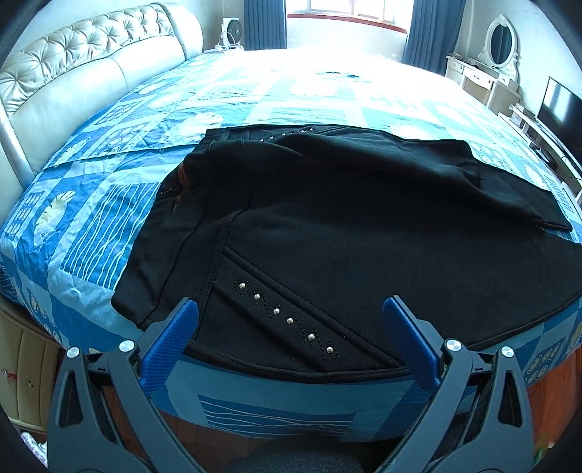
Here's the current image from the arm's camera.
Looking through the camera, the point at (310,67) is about 682 mm away.
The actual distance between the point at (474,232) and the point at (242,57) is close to 1346 mm.
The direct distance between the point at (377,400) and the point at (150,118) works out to 680 mm.
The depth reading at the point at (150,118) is 433 mm.
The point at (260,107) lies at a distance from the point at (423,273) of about 423 mm.
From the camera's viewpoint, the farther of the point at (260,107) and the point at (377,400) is the point at (260,107).
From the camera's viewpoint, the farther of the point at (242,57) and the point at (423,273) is the point at (242,57).
